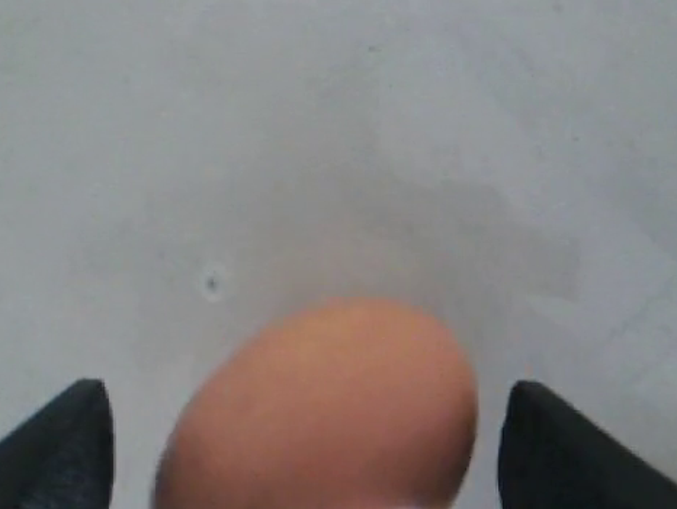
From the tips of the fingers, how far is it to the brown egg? 0.6 inches
